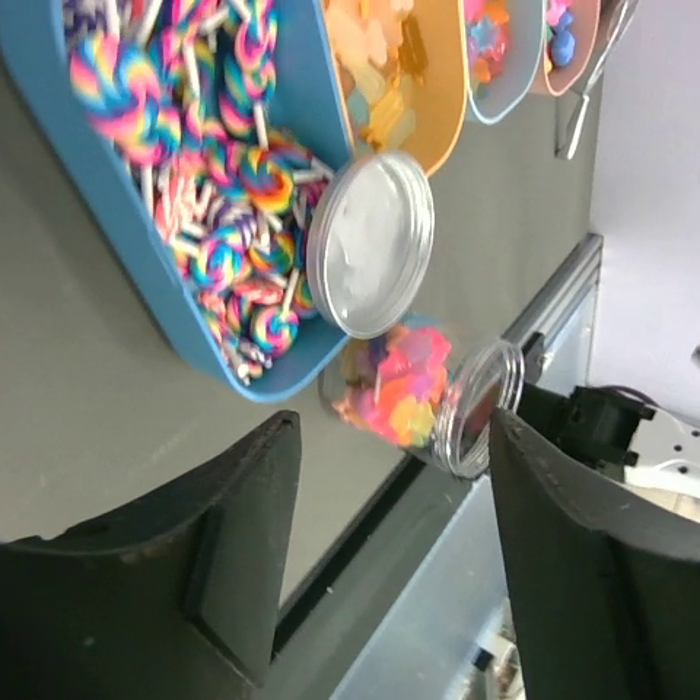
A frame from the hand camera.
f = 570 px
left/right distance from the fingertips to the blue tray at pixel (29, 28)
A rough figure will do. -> 4 in left
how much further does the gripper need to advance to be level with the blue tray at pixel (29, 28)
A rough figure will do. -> 3 in
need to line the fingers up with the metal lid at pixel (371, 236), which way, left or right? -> left
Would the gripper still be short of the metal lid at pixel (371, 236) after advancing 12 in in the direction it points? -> no
